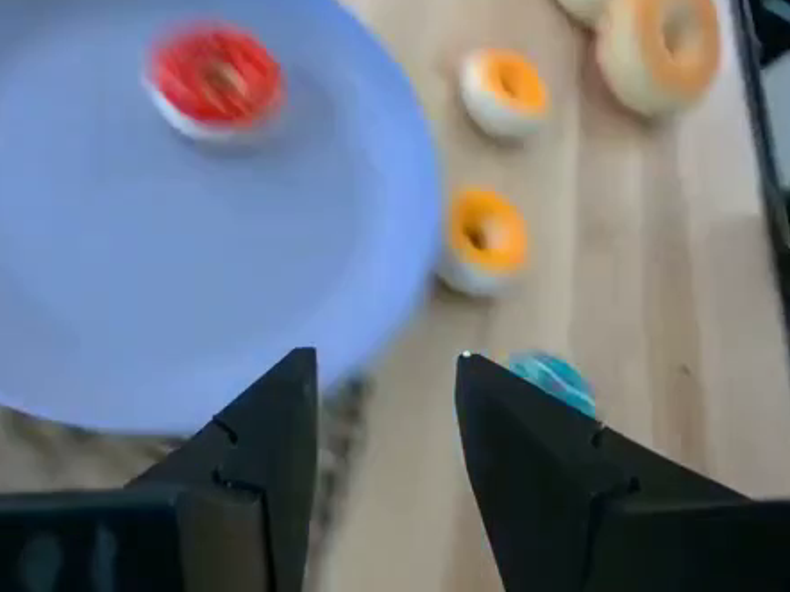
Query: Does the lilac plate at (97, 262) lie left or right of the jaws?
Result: For the lilac plate, it's left.
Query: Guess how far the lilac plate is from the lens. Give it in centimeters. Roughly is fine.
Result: Depth: 19 cm.
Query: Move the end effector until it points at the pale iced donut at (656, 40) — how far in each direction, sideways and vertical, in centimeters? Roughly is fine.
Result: Slide 16 cm right and 7 cm up.
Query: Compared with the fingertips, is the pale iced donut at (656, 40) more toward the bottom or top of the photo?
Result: The pale iced donut at (656, 40) is nearer the top of the photo than the fingertips.
